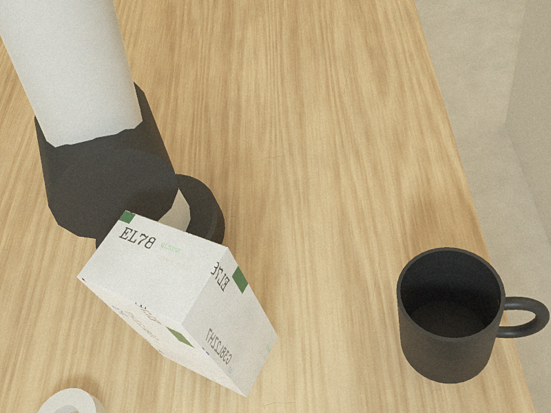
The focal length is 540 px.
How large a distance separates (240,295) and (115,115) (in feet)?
0.568

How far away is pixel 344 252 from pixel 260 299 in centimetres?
9.9

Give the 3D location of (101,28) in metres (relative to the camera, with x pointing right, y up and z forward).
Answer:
(-0.122, 0.125, 0.377)

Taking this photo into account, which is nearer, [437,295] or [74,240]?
[437,295]

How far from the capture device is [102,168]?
43.2 centimetres

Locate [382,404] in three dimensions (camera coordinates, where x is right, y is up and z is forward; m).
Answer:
(0.092, -0.170, 0.462)

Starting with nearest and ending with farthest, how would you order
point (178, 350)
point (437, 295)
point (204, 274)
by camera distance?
1. point (204, 274)
2. point (178, 350)
3. point (437, 295)

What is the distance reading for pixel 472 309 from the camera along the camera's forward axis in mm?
484

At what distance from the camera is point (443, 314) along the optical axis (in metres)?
0.491

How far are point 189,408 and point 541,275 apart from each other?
967mm

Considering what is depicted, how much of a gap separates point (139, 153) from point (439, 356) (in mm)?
284

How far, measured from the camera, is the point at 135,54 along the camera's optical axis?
32.97 inches

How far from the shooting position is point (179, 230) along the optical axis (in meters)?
0.400

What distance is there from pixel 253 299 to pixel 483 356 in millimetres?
189

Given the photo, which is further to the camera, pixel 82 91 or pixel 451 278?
pixel 451 278

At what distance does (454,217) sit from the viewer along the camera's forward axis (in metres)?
0.550

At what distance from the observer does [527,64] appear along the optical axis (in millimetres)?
1205

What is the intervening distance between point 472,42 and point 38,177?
1.399 m

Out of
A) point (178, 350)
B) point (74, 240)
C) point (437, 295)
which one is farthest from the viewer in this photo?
point (74, 240)

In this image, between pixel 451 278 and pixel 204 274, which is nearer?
pixel 204 274

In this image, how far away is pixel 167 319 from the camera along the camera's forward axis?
36.6 cm

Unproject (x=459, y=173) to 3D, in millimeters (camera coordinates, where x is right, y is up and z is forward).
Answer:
(199, 36, 580)

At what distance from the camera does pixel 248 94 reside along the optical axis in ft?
2.383
